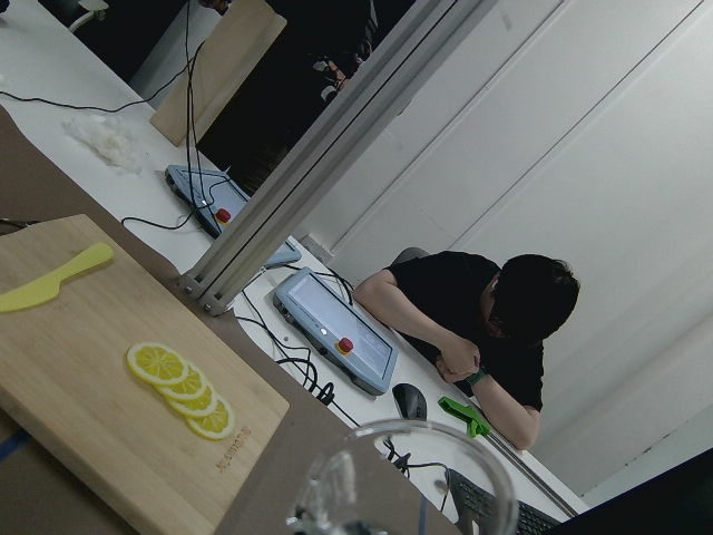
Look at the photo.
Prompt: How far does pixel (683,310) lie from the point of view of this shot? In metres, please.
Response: 2.267 m.

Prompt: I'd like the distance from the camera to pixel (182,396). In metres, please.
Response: 0.480 m.

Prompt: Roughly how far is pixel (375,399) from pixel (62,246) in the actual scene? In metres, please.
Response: 0.666 m.

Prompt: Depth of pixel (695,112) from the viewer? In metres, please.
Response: 2.216 m.

